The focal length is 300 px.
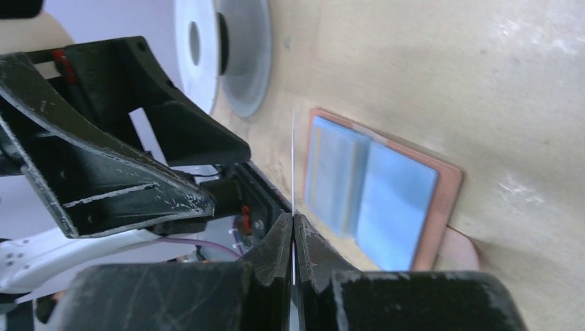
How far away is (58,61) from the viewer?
0.176 m

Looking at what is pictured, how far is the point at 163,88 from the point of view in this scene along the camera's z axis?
0.213 metres

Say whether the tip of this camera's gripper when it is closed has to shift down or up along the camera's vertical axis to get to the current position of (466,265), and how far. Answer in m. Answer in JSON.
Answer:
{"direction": "down", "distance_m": 0.034}

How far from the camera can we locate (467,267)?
0.185 m

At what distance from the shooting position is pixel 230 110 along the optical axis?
497 millimetres

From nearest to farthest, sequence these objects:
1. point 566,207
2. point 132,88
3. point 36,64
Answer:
point 566,207
point 36,64
point 132,88

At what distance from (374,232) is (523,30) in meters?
0.158

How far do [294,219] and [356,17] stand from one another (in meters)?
0.179

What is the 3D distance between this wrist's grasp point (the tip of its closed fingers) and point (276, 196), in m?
0.262

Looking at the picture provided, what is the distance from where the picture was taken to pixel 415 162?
195mm

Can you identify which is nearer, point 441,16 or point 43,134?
point 43,134

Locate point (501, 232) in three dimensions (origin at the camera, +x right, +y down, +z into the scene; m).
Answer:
(0.113, 0.035, 0.165)

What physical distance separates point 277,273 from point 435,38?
0.173 m

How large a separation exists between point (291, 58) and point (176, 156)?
0.530 ft

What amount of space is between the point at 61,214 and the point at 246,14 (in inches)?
12.65

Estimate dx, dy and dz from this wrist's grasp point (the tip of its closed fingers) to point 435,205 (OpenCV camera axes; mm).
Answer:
(89, -4, 41)

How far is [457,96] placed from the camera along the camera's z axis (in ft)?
0.570

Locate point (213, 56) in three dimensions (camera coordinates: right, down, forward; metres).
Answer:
(-0.094, -0.125, 0.329)

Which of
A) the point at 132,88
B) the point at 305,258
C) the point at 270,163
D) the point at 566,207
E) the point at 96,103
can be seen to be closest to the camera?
the point at 305,258

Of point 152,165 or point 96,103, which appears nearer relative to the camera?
point 152,165

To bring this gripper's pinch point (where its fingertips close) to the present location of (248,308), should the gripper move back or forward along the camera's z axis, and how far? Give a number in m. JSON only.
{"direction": "back", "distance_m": 0.114}

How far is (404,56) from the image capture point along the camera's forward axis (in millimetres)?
200

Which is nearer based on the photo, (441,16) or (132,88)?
(441,16)

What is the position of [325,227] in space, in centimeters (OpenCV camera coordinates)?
(2.9, 6.0, 31.0)

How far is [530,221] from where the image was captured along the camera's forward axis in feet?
0.499

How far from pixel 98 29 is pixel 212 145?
47.9 centimetres

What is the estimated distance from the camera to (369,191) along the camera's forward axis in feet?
0.773
